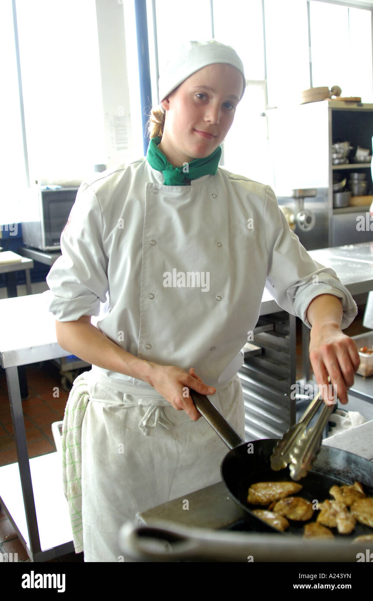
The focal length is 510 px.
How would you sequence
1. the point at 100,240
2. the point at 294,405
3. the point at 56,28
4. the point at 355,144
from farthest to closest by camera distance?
the point at 355,144 → the point at 56,28 → the point at 294,405 → the point at 100,240

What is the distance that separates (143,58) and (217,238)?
8.16ft

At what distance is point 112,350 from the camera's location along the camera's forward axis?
1.17 m

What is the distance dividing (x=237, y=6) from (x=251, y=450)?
253 inches

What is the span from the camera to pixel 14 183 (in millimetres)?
4934

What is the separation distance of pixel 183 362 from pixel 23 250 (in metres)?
3.76

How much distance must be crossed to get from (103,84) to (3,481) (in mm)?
3934

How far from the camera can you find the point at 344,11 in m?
6.98

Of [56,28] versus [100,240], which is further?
[56,28]

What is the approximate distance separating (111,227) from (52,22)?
4.64 meters

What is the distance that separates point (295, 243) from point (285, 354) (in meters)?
1.42

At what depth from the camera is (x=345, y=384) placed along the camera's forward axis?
101 cm

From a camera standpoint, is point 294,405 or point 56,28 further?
point 56,28

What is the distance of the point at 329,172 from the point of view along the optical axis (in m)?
5.34

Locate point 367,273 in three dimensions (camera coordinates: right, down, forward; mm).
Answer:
(949, -144, 2674)

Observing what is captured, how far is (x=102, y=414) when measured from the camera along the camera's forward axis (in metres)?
1.26

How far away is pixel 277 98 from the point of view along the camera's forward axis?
6539 millimetres

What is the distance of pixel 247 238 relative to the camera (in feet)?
4.15

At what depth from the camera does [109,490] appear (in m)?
1.25

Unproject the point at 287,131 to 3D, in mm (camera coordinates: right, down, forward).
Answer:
(1144, -1922, 5797)

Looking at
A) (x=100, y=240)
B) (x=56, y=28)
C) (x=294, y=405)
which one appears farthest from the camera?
(x=56, y=28)

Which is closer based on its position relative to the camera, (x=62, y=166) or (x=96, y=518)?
(x=96, y=518)

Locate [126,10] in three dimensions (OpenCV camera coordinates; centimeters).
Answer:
(-62, -301, 530)
